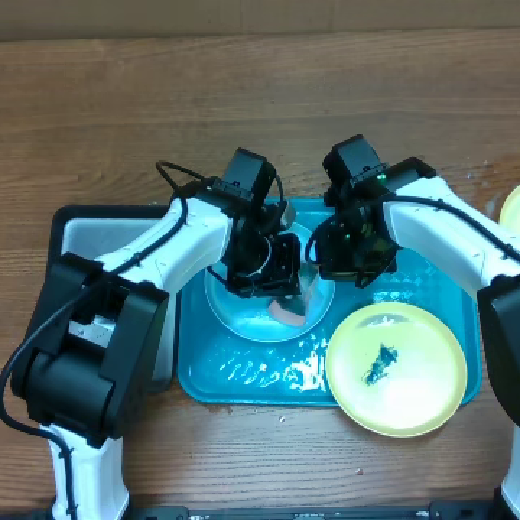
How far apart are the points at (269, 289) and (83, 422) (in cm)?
37.7
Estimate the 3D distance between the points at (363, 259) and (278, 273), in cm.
10.6
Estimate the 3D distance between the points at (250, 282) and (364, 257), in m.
0.148
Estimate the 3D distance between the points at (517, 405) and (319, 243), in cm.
36.5
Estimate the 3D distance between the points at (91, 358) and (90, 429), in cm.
5.4
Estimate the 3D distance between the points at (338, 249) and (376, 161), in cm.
13.4
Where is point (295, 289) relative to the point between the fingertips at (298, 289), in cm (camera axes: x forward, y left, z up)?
-2.4, 0.5, 0.1
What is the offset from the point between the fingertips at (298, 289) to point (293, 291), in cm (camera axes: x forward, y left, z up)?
-3.1, 0.7, -0.1
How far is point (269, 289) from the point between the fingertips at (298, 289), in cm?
8.4
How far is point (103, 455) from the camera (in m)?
0.573
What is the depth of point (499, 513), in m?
0.722
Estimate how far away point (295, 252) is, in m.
0.818
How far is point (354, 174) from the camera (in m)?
0.738
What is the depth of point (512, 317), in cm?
48.1
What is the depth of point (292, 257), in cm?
81.5
